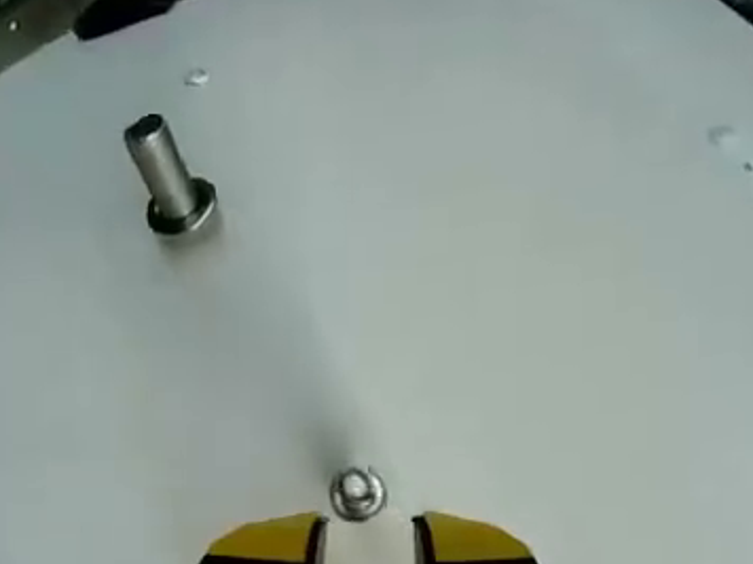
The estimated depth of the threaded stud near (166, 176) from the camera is 17.2 cm.
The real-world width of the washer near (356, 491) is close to 2.0 cm.
